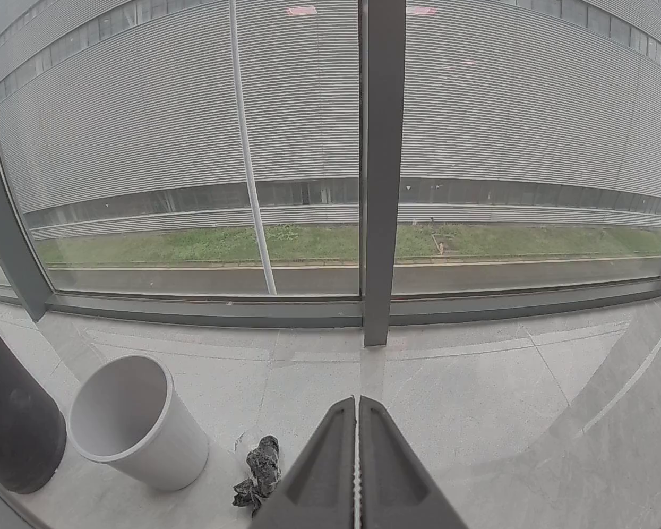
[INFO] viewer distance to the point at (471, 489) (meters): 0.422
[INFO] the point at (292, 235) / the point at (371, 73) distance (meters): 0.477
[INFO] the point at (460, 418) minus the point at (371, 73) depth (meters): 0.152
